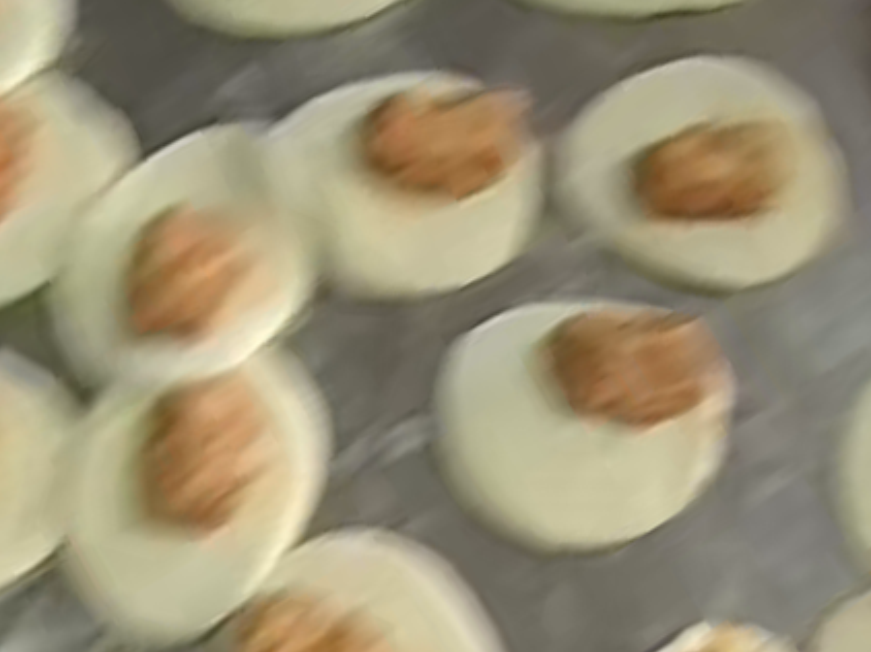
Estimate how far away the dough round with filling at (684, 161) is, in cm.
53.1
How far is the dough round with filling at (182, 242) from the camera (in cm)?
52.6
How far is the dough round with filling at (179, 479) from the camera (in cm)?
49.6
